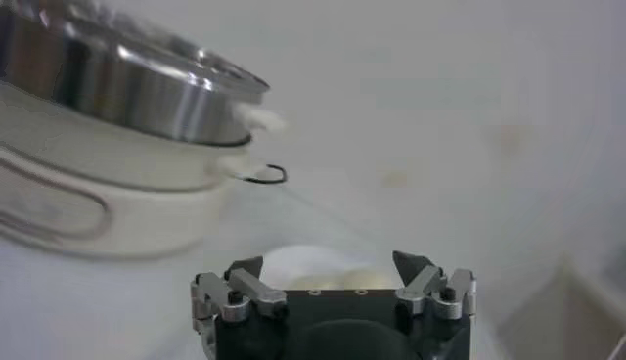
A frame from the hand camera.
Of the spot at pixel (232, 311) and the spot at pixel (477, 177), the one sitting further away is the spot at pixel (477, 177).
By my estimate, the spot at pixel (370, 304) is 15.6 cm from the camera.
A straight line from the spot at pixel (274, 239) to the spot at pixel (232, 311) would be 38.9 cm long.
The spot at pixel (455, 54) and the spot at pixel (477, 177) sit about 22.7 cm from each other.
The spot at pixel (447, 121) and the spot at pixel (370, 304) sit about 52.1 cm from each other.
The distance from the camera to the spot at pixel (514, 227) comes out to 59.6 cm.
